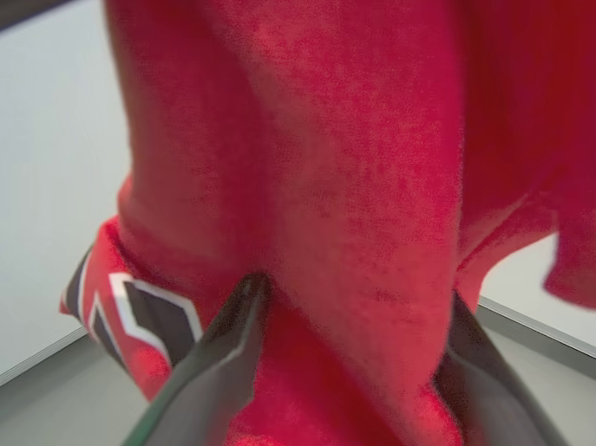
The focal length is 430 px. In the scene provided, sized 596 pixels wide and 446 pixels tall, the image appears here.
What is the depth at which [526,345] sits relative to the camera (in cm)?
70.3

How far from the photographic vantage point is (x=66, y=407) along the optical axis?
618 mm

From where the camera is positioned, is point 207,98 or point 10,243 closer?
point 207,98

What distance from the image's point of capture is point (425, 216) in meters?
0.073

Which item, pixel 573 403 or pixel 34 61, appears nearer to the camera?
pixel 34 61

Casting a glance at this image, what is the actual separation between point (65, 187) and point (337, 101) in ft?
1.903

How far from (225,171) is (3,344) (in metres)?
0.635

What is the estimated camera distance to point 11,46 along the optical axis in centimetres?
46.8

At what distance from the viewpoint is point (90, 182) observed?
588mm

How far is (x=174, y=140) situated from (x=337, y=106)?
38 mm

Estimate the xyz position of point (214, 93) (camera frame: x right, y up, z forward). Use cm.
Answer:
(-1.6, 2.4, 8.4)

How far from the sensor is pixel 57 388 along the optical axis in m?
0.647

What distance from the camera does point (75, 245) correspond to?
60.3cm

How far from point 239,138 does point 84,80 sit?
53.3cm

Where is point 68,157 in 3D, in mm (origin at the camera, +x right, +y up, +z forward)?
(-285, 81, 556)

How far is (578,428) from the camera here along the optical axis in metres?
0.567

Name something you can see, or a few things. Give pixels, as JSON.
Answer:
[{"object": "garment", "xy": [338, 157]}]

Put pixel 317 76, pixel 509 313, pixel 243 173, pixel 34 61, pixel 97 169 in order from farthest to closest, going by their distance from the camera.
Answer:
pixel 509 313 > pixel 97 169 > pixel 34 61 > pixel 243 173 > pixel 317 76
